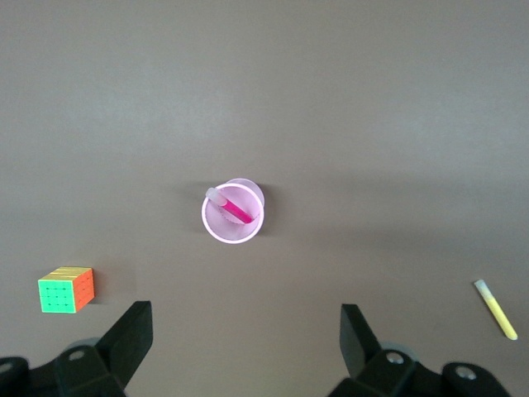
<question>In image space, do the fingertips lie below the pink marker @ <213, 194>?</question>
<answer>Yes.</answer>
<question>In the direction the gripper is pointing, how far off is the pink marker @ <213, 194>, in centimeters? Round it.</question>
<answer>The pink marker @ <213, 194>: 29 centimeters.</answer>
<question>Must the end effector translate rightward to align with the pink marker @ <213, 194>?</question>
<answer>No</answer>
